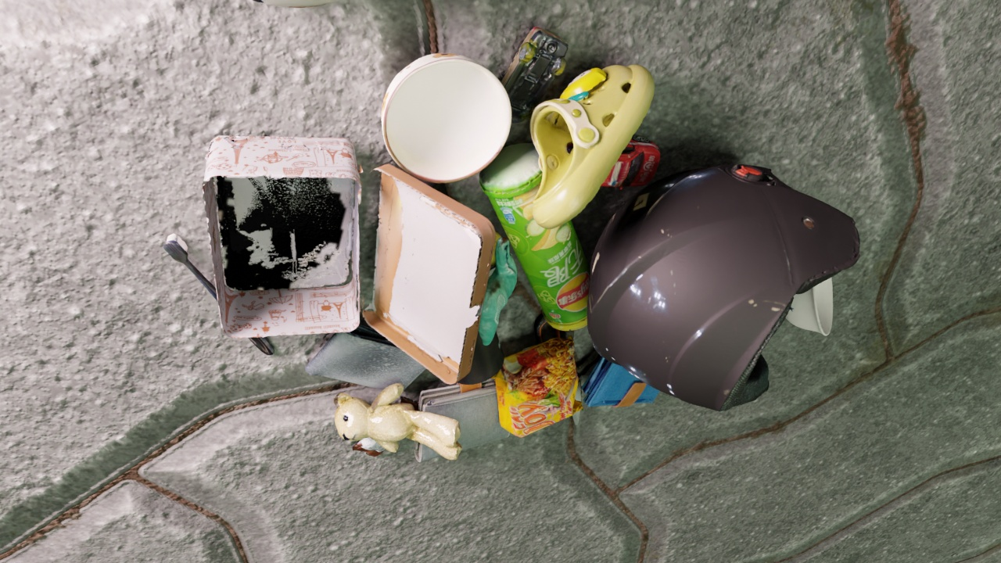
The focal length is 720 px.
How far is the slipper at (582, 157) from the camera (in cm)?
64.0
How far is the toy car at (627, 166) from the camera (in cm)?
73.4
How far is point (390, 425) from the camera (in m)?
0.799
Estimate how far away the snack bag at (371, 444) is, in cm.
89.3
